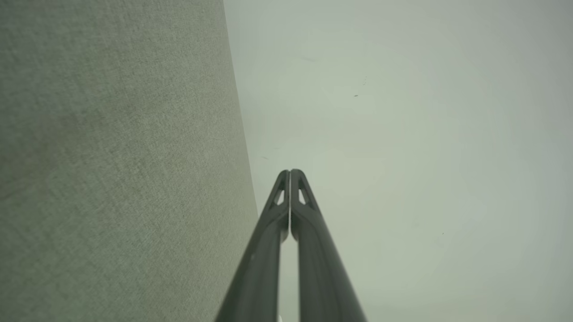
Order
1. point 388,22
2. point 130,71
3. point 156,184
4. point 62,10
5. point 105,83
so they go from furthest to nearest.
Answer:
point 388,22, point 156,184, point 130,71, point 105,83, point 62,10

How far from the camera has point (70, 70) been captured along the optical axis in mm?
119

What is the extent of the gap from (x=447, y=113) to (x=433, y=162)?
0.121 m

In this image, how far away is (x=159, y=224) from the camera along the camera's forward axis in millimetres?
193

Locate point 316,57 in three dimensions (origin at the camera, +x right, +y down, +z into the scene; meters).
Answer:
(0.065, -0.254, 0.484)

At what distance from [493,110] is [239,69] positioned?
575mm

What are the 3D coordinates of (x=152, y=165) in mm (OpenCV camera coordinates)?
(-117, -4, 185)

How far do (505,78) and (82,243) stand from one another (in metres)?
0.683

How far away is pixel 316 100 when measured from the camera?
520 millimetres

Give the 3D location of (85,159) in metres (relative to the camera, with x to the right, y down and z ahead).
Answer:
(-0.126, -0.006, 0.129)

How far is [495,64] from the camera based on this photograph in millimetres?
409

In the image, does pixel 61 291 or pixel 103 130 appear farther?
pixel 103 130

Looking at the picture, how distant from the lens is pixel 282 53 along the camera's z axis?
0.491 m

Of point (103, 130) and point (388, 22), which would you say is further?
point (388, 22)

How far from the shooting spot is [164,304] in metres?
0.199

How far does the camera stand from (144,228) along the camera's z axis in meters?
0.176

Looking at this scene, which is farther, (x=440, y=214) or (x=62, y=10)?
(x=440, y=214)

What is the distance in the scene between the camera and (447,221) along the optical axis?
60.2 cm

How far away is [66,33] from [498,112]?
0.679 meters

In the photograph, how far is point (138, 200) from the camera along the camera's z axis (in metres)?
0.171

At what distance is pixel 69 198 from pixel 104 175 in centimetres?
2.6

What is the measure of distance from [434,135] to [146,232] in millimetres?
577

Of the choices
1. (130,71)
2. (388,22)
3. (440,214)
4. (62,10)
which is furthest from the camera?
(440,214)
